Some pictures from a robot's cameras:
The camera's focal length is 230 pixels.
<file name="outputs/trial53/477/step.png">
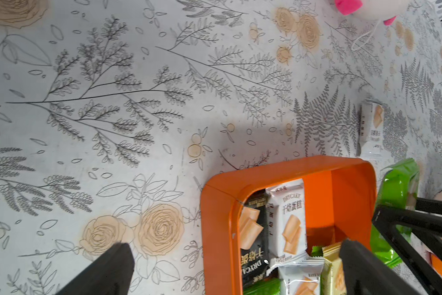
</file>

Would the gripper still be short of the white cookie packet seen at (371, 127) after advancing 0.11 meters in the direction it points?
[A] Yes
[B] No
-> [A]
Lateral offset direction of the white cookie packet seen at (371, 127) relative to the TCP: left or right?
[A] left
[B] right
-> [B]
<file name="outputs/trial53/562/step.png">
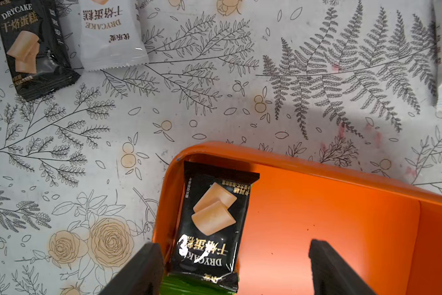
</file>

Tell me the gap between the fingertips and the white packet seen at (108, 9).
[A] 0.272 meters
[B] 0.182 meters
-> [B]
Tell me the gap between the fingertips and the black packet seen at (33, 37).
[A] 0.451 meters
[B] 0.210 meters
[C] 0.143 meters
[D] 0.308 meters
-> [B]
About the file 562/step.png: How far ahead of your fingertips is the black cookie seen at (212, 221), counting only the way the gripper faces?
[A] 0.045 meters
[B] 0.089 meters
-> [A]
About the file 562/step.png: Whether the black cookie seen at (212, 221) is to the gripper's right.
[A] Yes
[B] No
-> [B]
